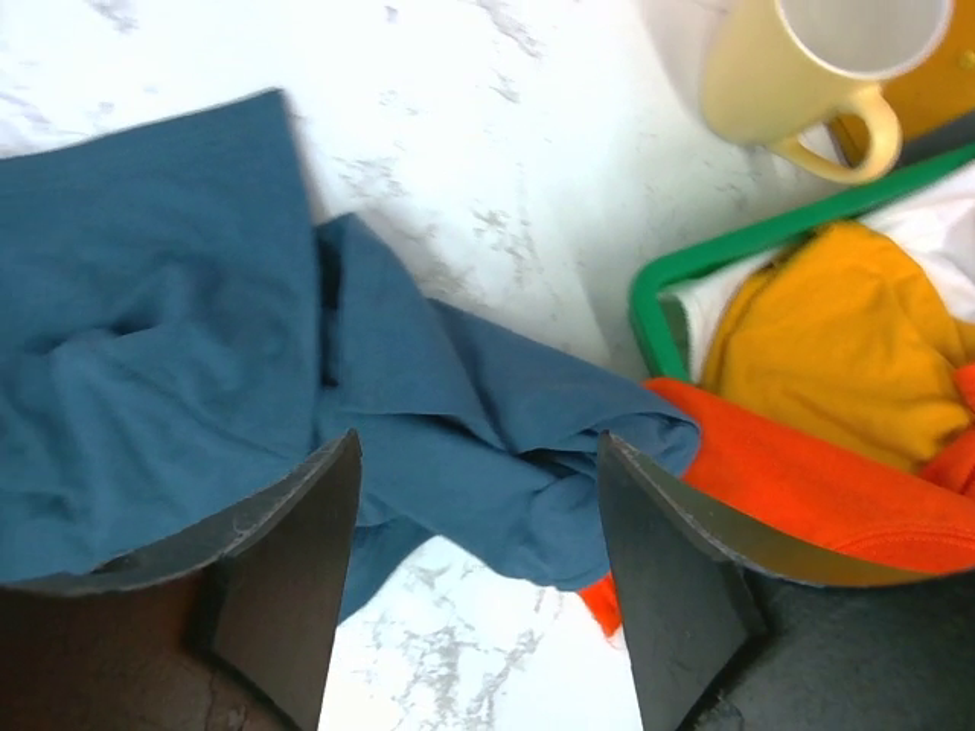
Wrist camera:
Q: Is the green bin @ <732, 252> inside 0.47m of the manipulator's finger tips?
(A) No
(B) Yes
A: B
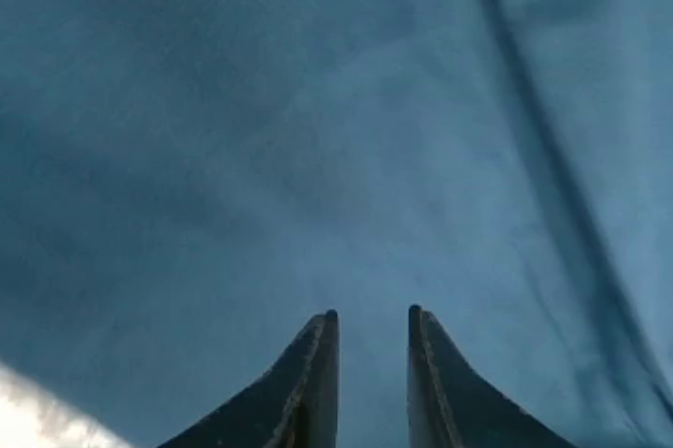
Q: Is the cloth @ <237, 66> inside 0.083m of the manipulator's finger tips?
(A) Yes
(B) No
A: A
